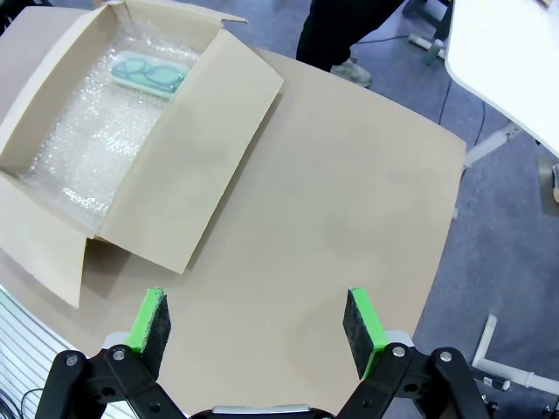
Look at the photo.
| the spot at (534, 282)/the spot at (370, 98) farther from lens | spot at (534, 282) |
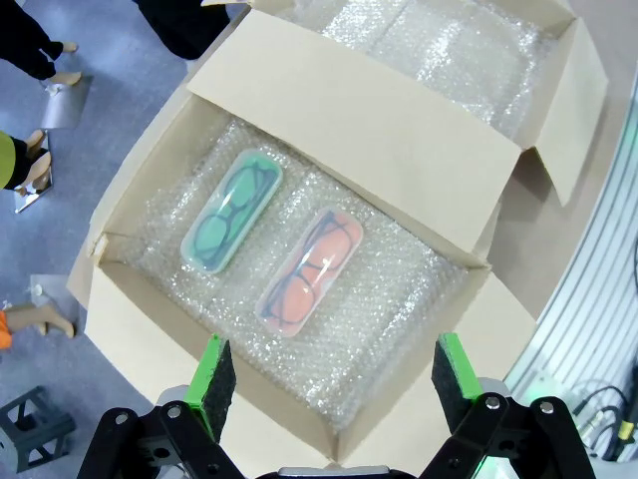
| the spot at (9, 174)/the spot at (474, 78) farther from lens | spot at (9, 174) |
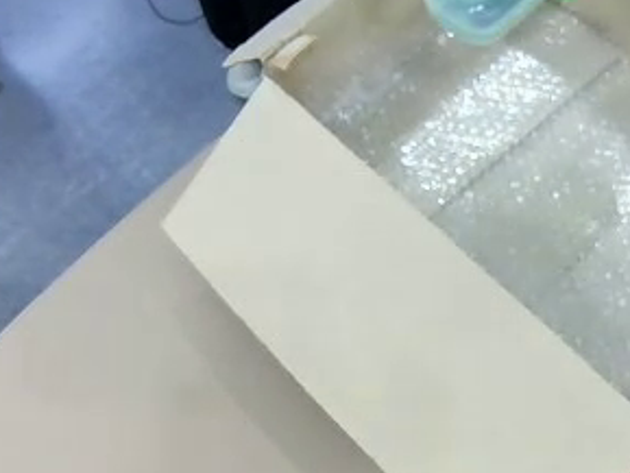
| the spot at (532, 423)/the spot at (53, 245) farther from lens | spot at (53, 245) |
